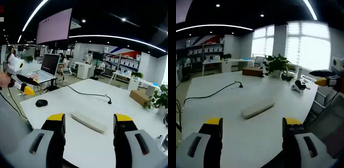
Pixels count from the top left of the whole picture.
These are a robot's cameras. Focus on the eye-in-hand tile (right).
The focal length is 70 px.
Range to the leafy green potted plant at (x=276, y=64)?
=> around 108.4 centimetres
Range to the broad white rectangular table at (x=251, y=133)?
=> around 28.7 centimetres
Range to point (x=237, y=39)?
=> around 512.0 centimetres
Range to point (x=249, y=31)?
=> around 443.0 centimetres
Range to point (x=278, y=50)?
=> around 297.2 centimetres
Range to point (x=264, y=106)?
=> around 45.9 centimetres
